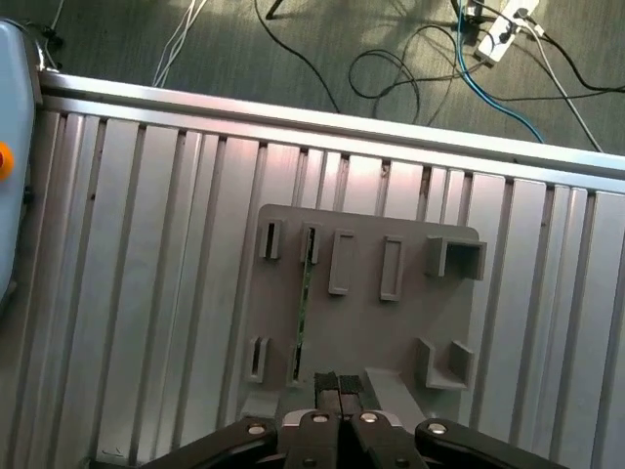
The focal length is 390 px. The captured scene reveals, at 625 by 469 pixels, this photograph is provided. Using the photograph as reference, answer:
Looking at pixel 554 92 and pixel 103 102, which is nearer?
pixel 103 102

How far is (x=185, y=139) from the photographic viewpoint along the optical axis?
1.251 ft

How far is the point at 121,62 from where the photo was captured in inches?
48.50

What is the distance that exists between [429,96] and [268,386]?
1116mm

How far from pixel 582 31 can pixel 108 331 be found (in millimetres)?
1543

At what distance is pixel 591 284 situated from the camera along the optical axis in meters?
0.365

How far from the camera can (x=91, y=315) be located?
371 millimetres

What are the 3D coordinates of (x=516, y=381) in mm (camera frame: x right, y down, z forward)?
(195, 134, 364)

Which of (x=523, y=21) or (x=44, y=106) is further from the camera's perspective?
(x=523, y=21)

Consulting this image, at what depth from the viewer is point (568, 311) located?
36.5 cm

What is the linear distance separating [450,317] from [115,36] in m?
1.370

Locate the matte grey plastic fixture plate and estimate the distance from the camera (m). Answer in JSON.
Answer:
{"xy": [376, 331], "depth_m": 0.360}

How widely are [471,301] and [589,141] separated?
1176 mm

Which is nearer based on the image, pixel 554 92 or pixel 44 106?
pixel 44 106

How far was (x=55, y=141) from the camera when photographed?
1.231 ft

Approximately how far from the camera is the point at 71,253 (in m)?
0.373

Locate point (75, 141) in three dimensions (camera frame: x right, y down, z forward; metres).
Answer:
(-0.231, -0.097, 0.377)

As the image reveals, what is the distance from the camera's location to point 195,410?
36.9cm
